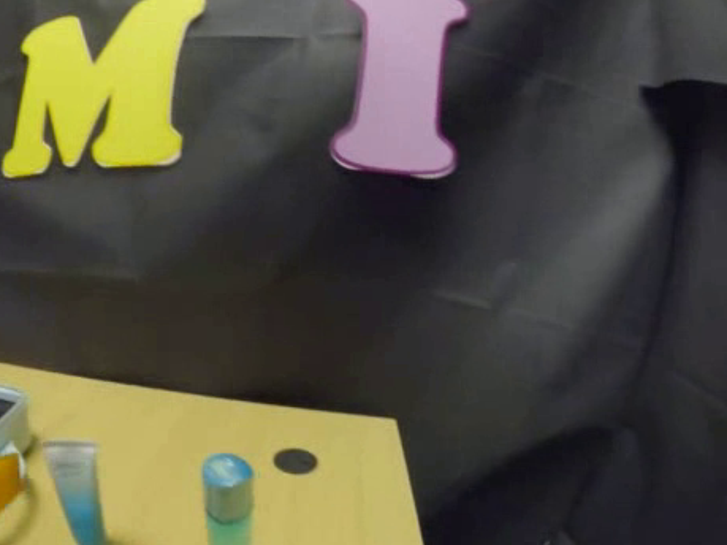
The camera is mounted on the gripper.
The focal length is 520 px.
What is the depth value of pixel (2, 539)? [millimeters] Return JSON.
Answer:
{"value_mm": 370}
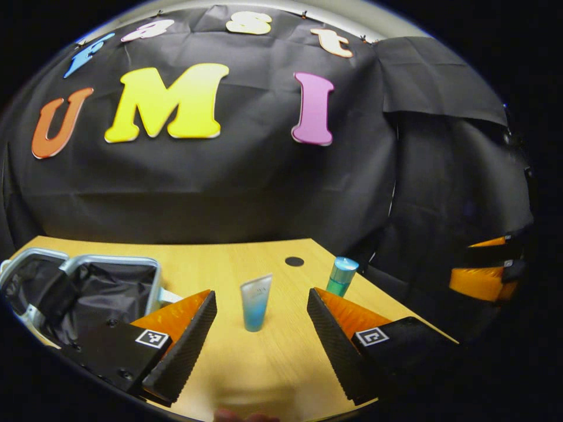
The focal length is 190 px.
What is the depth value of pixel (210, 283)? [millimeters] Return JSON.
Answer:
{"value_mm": 343}
